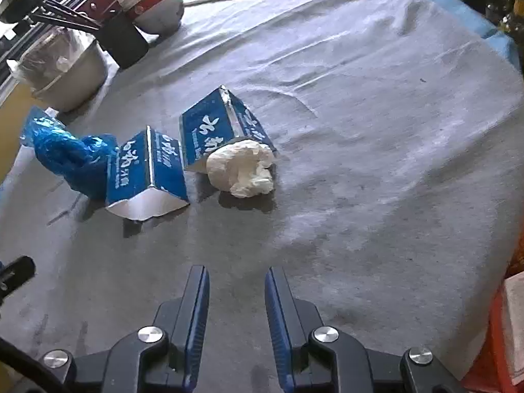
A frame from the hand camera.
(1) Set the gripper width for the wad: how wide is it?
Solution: 5.5 centimetres
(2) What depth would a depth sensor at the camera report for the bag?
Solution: 30.8 centimetres
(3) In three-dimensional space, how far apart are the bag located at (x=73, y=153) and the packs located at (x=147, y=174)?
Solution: 10.6 centimetres
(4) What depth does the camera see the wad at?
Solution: 24.5 centimetres
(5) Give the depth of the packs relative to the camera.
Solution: 27.2 centimetres
